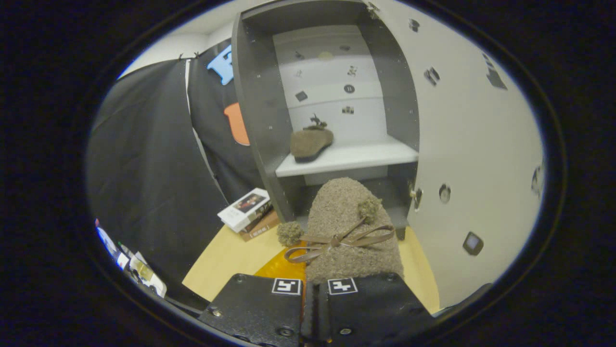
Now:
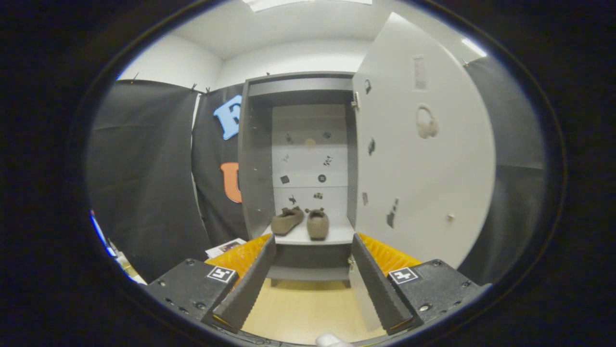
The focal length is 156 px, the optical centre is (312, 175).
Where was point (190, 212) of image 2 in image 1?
[199, 173]
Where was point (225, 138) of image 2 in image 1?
[224, 83]
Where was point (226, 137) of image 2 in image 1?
[225, 82]
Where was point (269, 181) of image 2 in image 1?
[282, 102]
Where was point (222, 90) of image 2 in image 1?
[213, 48]
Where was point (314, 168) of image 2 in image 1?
[337, 80]
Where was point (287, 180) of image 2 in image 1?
[304, 96]
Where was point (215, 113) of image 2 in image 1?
[209, 66]
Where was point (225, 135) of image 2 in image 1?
[223, 80]
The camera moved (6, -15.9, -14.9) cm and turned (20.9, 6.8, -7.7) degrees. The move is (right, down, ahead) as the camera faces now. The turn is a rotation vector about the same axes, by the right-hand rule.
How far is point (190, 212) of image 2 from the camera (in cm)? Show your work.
In image 1: (199, 173)
Lens distortion: too large to triangulate
Depth by eye ≈ 85.9 cm
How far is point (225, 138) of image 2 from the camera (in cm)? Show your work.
In image 1: (224, 83)
Lens distortion: too large to triangulate
Depth by eye ≈ 98.0 cm
